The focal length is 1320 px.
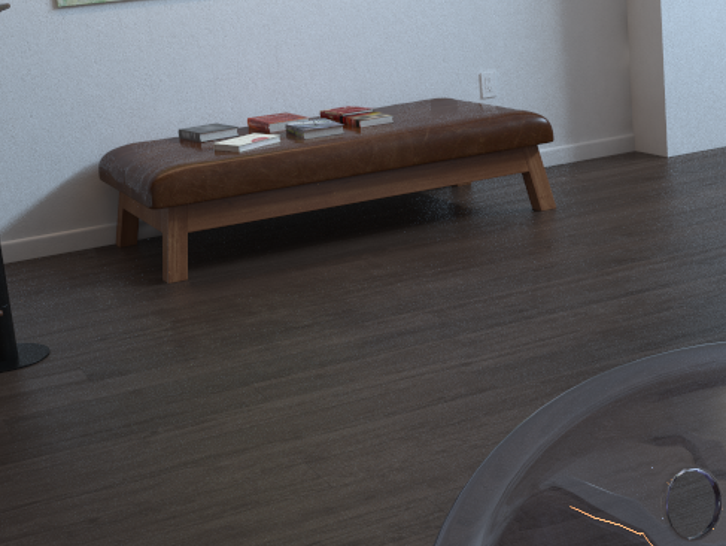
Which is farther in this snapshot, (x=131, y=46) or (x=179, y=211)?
(x=131, y=46)

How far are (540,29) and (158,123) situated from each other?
6.64 feet

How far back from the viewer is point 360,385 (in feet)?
12.5

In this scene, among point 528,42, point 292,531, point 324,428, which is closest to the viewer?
point 292,531

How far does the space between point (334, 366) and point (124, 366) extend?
695 millimetres

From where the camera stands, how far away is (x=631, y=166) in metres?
6.60

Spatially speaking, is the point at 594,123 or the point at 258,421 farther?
the point at 594,123

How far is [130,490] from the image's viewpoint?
10.6ft

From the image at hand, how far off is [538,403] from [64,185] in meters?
3.01

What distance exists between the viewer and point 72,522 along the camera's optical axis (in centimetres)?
309

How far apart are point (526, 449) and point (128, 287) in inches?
182

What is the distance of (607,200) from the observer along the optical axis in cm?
588

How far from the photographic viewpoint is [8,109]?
5.69 meters

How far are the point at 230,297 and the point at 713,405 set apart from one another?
13.8 feet

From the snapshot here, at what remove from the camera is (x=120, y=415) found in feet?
12.4

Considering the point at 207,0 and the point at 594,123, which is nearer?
the point at 207,0

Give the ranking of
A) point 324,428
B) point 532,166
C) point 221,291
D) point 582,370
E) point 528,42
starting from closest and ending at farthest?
1. point 324,428
2. point 582,370
3. point 221,291
4. point 532,166
5. point 528,42

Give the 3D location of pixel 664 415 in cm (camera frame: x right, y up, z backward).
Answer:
(17, -8, -72)

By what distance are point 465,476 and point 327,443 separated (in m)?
0.44

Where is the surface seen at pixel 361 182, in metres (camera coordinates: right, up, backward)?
(-0.01, 0.37, -5.47)

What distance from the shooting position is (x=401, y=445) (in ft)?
11.0

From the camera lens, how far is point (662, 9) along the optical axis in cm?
656

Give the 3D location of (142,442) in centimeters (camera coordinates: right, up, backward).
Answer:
(-58, -45, -355)
